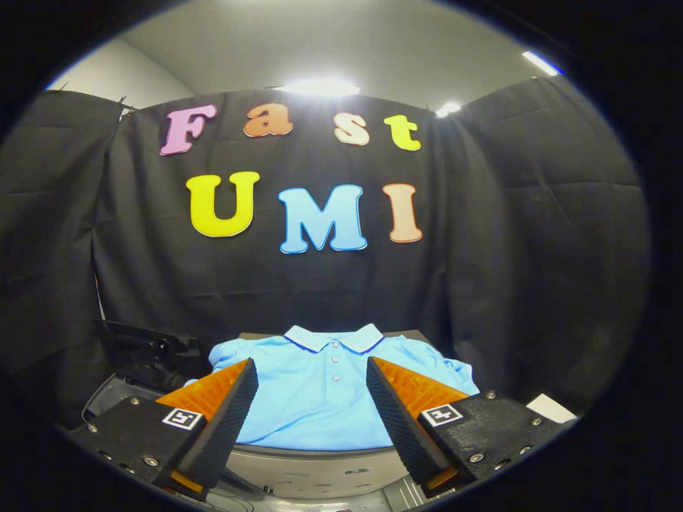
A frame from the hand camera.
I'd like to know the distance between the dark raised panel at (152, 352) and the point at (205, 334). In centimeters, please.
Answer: Around 58 centimeters, point to point.
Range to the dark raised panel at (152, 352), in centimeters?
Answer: Somewhere near 33 centimeters.
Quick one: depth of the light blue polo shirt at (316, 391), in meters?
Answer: That's 0.24 meters.
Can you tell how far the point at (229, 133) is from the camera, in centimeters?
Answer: 85 centimeters from the camera.
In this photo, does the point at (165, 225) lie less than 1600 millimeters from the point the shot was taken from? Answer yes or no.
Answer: Yes
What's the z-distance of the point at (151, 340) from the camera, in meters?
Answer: I'd estimate 0.33 meters.
